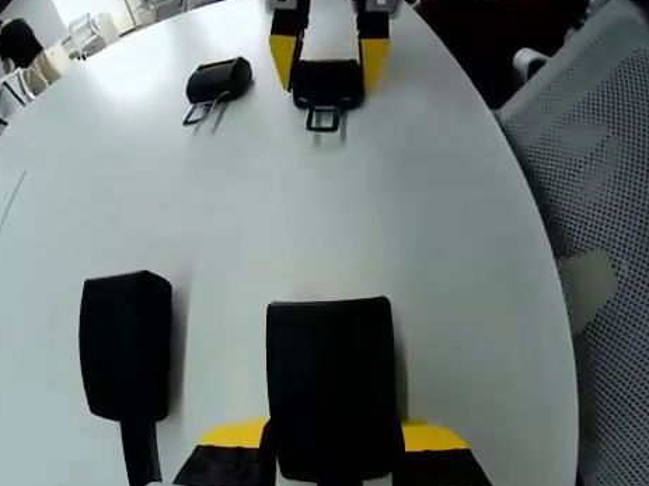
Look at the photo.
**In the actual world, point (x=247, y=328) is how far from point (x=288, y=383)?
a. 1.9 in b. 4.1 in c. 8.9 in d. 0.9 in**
a. 1.9 in

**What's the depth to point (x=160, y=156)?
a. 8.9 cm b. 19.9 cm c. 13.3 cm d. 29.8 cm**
b. 19.9 cm

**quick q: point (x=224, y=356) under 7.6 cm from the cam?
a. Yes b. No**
b. No

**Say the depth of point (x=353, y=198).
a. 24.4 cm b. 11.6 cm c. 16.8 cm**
c. 16.8 cm

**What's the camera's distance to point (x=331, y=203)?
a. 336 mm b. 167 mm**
b. 167 mm

